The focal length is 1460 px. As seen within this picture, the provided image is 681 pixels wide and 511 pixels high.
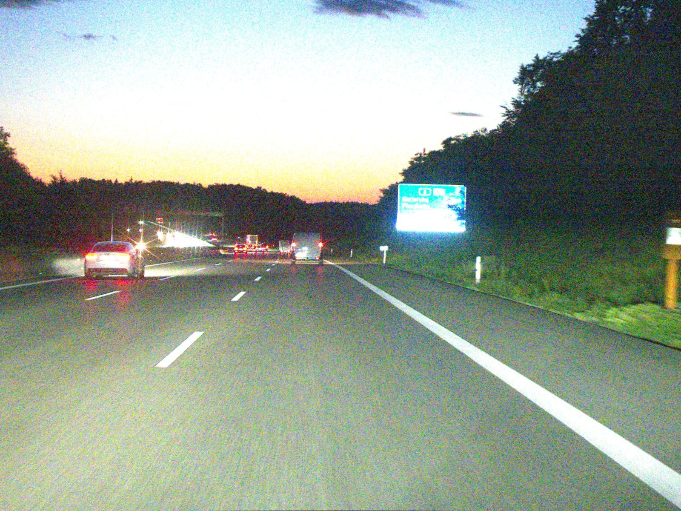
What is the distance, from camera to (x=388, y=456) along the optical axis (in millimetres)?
9973

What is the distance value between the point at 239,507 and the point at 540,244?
199ft

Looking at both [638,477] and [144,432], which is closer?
[638,477]

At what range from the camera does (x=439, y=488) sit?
344 inches

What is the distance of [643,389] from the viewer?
14.7 m

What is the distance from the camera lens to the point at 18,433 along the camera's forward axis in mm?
11084

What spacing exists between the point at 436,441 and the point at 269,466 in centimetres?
162

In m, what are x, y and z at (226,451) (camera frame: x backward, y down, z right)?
(-10.18, 1.36, -0.80)

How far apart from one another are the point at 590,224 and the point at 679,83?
38.6ft

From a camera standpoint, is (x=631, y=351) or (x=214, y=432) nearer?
(x=214, y=432)

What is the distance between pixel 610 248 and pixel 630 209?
1.51m

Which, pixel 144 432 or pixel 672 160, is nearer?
pixel 144 432

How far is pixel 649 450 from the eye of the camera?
10459 mm

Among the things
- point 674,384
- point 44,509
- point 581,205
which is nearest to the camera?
point 44,509

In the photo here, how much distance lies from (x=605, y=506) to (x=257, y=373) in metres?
8.23

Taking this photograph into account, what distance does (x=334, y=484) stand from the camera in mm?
8759

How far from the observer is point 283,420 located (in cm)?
1200

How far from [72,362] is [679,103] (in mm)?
39556

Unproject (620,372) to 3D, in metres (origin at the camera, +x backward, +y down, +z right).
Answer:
(-16.46, 1.31, 3.15)

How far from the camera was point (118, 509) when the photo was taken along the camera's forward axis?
26.2 feet

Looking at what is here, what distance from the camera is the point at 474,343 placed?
2089cm

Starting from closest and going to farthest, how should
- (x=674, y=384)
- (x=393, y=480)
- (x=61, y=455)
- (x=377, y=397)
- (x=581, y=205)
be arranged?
(x=393, y=480) < (x=61, y=455) < (x=377, y=397) < (x=674, y=384) < (x=581, y=205)

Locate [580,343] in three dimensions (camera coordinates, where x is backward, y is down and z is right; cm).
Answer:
(-2070, 124, 341)
